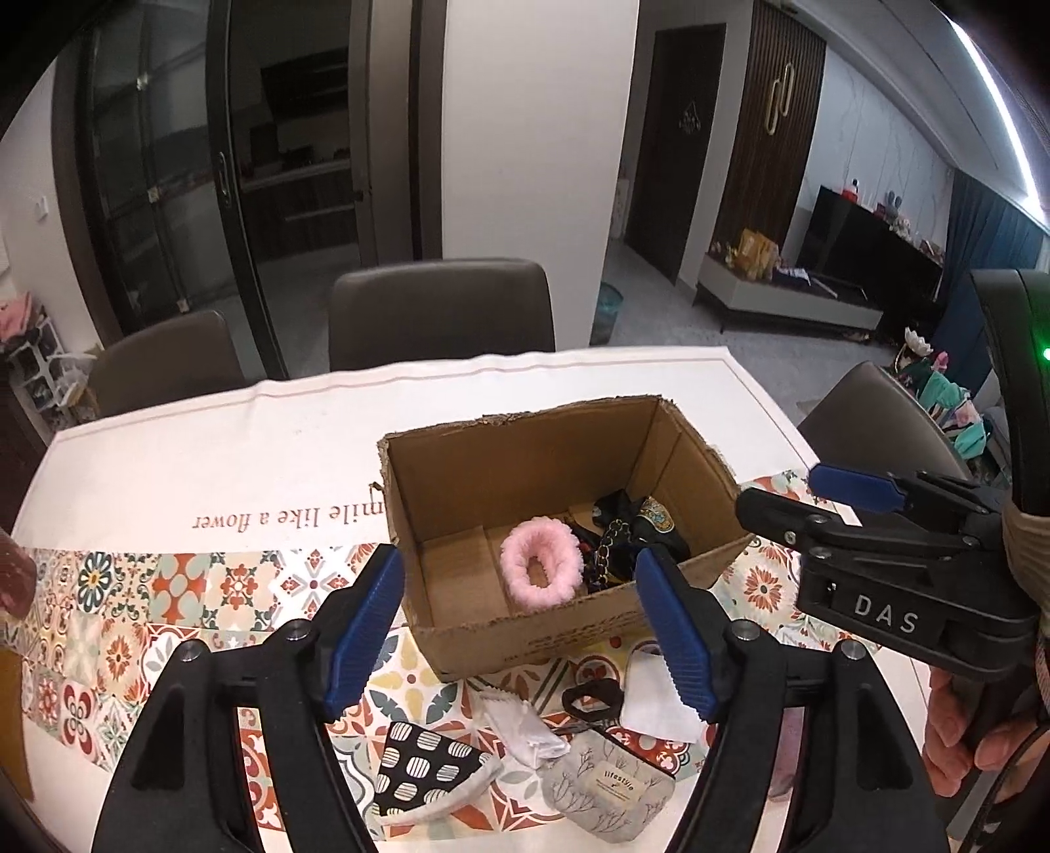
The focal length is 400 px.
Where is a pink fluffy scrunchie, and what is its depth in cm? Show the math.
Location: (548, 540)
Endpoints: (503, 574), (579, 551)
Size in pixels = √((579 - 503)² + (574 - 551)²) = 79 px
True size ≈ 6.5 cm
Distance = focal length · true size / size in pixels = 400 · 6.5 / 79 = 32.9 cm
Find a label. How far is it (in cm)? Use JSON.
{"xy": [610, 783], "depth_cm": 22.4}
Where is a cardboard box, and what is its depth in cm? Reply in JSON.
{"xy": [457, 484], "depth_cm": 32.8}
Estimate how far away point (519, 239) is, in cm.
125.4
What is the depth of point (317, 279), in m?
2.38
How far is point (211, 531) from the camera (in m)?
0.36
